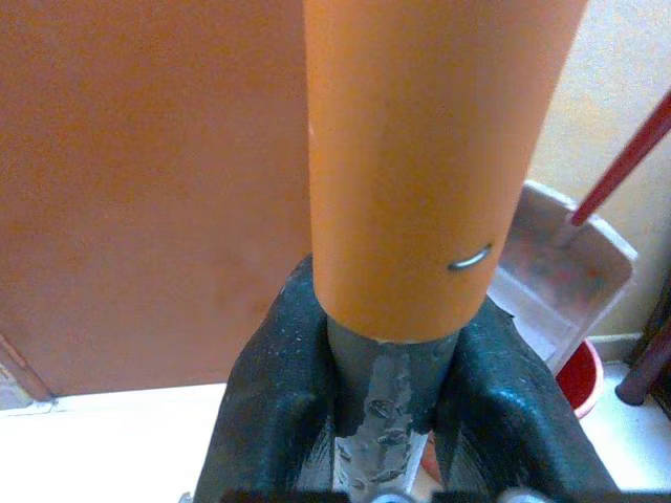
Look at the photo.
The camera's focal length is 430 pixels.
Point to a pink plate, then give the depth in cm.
I don't see any pink plate in this image.
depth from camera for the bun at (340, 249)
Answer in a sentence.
The camera can't see the bun from here.
